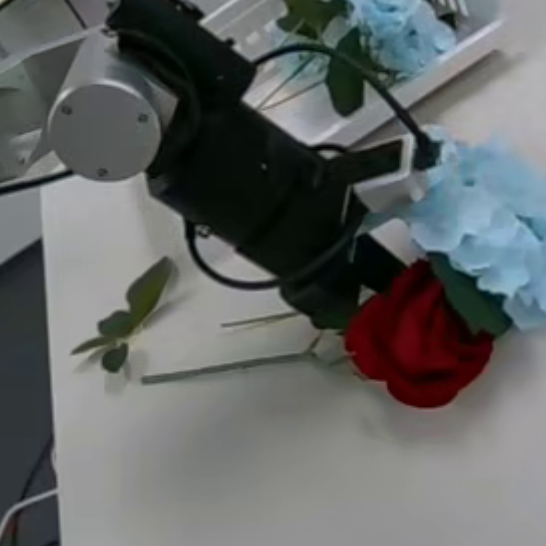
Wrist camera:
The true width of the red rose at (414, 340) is 3.0 inches.
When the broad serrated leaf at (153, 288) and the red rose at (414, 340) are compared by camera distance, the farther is the broad serrated leaf.
